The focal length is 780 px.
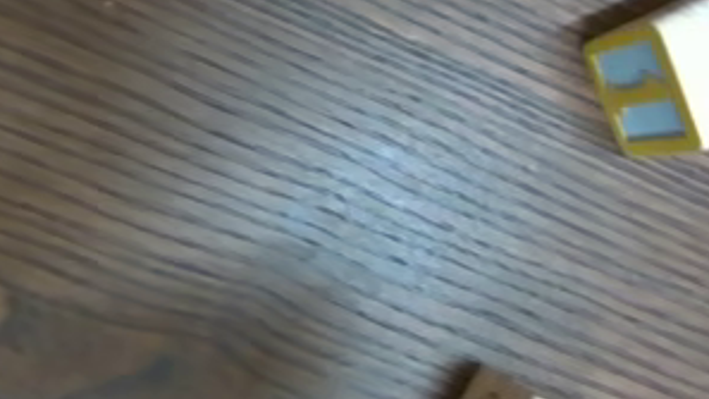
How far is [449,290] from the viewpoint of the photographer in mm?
193

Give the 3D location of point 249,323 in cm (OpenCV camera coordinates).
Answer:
(-2.5, 2.9, 18.0)

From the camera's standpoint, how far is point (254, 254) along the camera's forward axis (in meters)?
0.18

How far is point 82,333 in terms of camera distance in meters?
0.17

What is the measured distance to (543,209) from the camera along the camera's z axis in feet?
0.65

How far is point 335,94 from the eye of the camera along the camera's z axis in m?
0.18

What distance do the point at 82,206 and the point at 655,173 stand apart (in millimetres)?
141

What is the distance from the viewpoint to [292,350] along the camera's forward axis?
0.18m

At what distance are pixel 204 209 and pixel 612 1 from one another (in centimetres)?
11.2

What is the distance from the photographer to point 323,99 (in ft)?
0.60

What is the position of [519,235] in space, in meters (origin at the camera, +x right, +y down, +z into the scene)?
(0.039, 0.009, 0.197)

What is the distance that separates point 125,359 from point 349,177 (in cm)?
6.8

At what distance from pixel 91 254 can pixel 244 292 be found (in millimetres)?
36

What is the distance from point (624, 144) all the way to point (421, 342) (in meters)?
0.07

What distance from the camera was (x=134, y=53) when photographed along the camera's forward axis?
0.568 feet

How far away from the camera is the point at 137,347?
0.17m

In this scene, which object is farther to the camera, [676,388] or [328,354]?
[676,388]

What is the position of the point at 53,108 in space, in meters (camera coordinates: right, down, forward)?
(-0.068, -0.021, 0.169)

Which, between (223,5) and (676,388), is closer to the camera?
(223,5)

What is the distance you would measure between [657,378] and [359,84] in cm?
10.7
